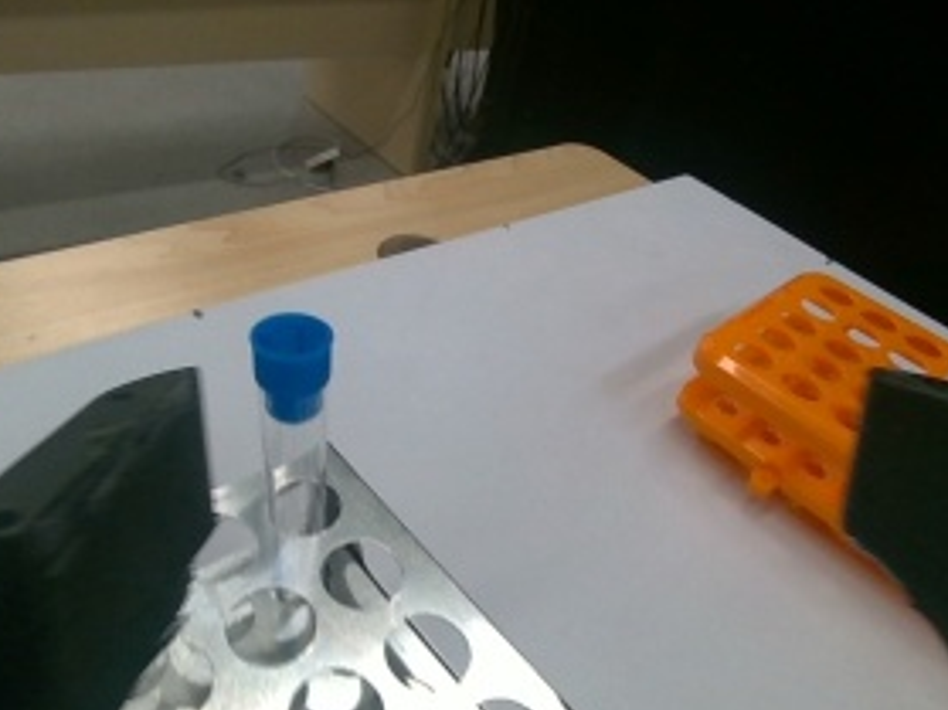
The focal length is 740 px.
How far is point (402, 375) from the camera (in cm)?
33.3
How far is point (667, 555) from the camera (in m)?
0.286
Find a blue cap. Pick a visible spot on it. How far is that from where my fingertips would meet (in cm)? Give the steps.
Where the fingertips would meet: pixel (517, 403), depth: about 11.2 cm
Blue cap: pixel (290, 334), depth: about 14.9 cm
Ahead = object depth - fingertip depth = 14.9 - 11.2 = 3.7 cm
Right of the fingertips: about -4.2 cm
Down from the fingertips: about -1.3 cm
Total distance = sqrt(ahead^2 + right^2 + down^2) = sqrt(3.7^2 + (-4.2)^2 + (-1.3)^2) = 5.7 cm
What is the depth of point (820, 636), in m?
0.271
